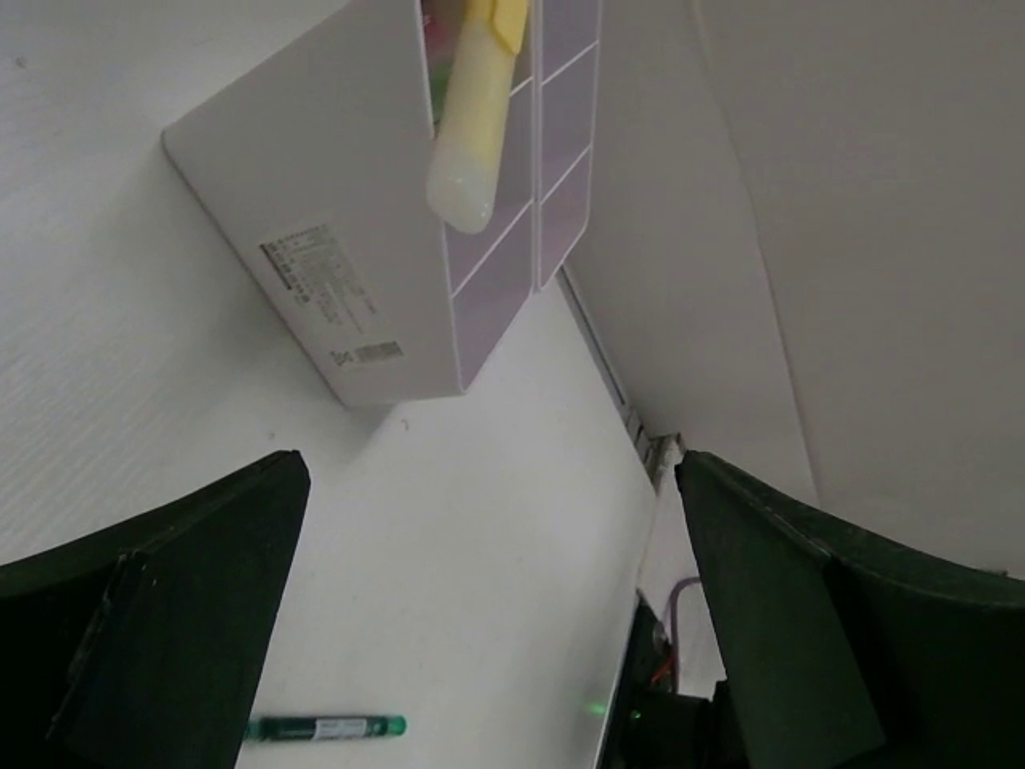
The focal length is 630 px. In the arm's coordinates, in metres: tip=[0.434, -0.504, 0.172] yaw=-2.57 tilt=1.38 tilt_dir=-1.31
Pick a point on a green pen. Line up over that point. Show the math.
Green pen: pixel (290, 728)
Where the gripper would land: (158, 508)
Offset right in the image ≈ 0.067 m
Offset up in the image ≈ -0.080 m
Image right, in the arm's axes = (cos(yaw), sin(yaw)) = (cos(-2.57), sin(-2.57)) = (-0.841, -0.541)
Image up, in the arm's axes = (-sin(yaw), cos(yaw)) = (0.541, -0.841)
Move = offset right * image right + offset up * image up = 0.067 * (-0.841, -0.541) + (-0.080) * (0.541, -0.841) = (-0.100, 0.031) m
Target = tip + move = (0.434, -0.504) + (-0.100, 0.031) = (0.334, -0.473) m
Distance to move = sqrt((-0.100)^2 + 0.031^2) = 0.105 m
Already lined up (within 0.02 m)? 0.105 >= 0.02, so no
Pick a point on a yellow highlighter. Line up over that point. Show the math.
Yellow highlighter: pixel (471, 132)
Where the gripper would land: (158, 508)
Offset right in the image ≈ 0.005 m
Offset up in the image ≈ 0.106 m
Image right, in the arm's axes = (cos(yaw), sin(yaw)) = (cos(-2.57), sin(-2.57)) = (-0.841, -0.541)
Image up, in the arm's axes = (-sin(yaw), cos(yaw)) = (0.541, -0.841)
Move = offset right * image right + offset up * image up = 0.005 * (-0.841, -0.541) + 0.106 * (0.541, -0.841) = (0.053, -0.092) m
Target = tip + move = (0.434, -0.504) + (0.053, -0.092) = (0.487, -0.596) m
Distance to move = sqrt(0.053^2 + (-0.092)^2) = 0.106 m
Already lined up (within 0.02 m)? 0.106 >= 0.02, so no
